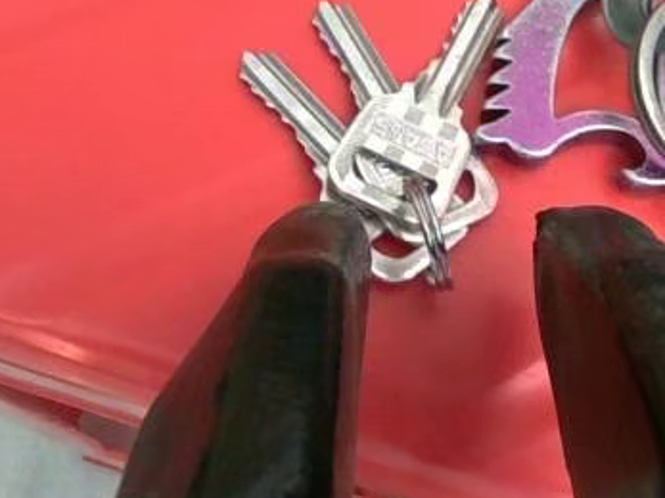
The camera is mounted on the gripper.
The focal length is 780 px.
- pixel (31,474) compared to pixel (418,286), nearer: Pixel (418,286).
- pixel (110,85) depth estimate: 0.129 metres.
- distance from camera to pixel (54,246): 0.131 metres.
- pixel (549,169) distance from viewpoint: 0.122 metres.
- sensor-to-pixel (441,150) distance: 0.116 metres.
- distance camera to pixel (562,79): 0.121 metres.
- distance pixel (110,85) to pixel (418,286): 0.059 metres.
